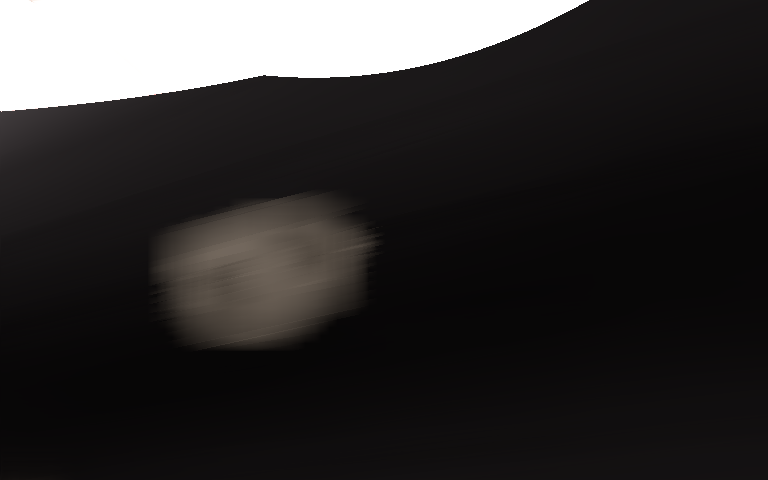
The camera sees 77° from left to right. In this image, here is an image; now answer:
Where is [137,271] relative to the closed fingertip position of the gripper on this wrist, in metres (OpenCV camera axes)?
(-0.015, -0.013, -0.144)

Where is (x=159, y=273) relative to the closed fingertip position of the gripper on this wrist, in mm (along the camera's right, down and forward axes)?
(-13, -13, -144)

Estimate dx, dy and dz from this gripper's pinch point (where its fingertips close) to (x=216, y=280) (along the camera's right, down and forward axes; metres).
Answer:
(-0.010, -0.012, -0.144)

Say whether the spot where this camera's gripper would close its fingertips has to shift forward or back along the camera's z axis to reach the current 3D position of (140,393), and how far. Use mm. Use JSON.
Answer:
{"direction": "back", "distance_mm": 142}

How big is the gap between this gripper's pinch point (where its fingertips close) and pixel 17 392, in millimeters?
141

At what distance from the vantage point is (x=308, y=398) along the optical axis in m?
0.027

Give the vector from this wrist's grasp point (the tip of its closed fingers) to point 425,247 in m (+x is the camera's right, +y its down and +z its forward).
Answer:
(0.002, -0.014, -0.147)

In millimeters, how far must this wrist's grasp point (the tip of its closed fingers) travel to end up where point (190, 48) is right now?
106

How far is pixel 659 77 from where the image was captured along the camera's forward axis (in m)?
0.020

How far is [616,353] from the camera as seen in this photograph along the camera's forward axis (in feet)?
0.074

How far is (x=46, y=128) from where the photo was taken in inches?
0.71

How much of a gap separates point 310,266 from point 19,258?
0.060 feet

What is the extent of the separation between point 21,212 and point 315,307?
16mm

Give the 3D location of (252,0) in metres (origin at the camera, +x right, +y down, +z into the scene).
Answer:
(-0.045, -0.081, 0.164)

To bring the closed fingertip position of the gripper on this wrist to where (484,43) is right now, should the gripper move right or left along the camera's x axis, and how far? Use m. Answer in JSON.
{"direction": "right", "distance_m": 0.035}

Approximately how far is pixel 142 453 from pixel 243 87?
2.4 centimetres

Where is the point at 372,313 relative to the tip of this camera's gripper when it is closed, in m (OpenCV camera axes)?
(-0.001, -0.011, -0.146)

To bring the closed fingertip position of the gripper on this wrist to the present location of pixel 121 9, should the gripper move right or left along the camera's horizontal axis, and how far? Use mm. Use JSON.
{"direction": "left", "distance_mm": 89}
